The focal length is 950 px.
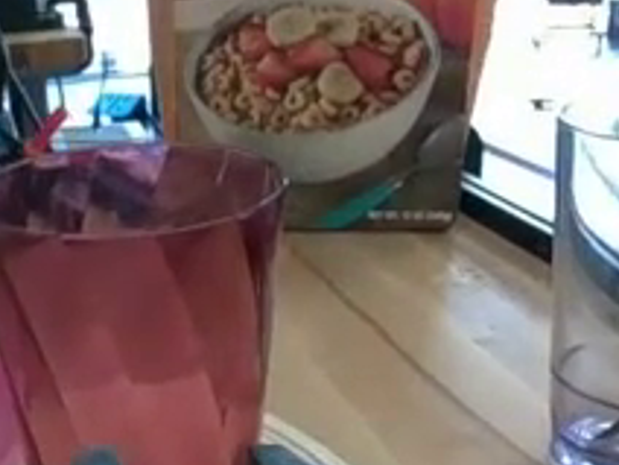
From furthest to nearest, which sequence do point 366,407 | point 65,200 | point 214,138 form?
point 214,138 → point 366,407 → point 65,200

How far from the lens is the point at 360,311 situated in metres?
0.570

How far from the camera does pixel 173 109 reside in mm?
662

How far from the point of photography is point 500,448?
0.431 metres

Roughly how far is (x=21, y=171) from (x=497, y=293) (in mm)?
382

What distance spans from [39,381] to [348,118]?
18.27 inches

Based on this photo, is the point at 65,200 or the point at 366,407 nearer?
the point at 65,200

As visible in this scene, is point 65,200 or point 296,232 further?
point 296,232

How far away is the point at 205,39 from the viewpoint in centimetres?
65.0

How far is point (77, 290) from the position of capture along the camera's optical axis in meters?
0.222

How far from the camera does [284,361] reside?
507 mm

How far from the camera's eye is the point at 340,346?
52.3 centimetres

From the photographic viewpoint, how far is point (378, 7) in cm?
65.5

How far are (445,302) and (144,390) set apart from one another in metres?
0.362

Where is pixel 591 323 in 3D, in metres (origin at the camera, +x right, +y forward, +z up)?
(0.103, 0.382, -0.035)

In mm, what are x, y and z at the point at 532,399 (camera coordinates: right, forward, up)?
(104, 474, -80)

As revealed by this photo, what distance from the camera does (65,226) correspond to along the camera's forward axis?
280mm

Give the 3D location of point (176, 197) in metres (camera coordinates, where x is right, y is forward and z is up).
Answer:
(-0.041, 0.287, 0.010)

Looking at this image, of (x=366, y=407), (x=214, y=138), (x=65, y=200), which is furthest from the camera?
(x=214, y=138)

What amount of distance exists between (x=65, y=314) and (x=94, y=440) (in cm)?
3.9

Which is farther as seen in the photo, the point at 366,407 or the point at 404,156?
the point at 404,156

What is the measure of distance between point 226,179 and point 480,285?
1.171ft

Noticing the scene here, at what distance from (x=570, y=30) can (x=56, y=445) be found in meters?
4.663
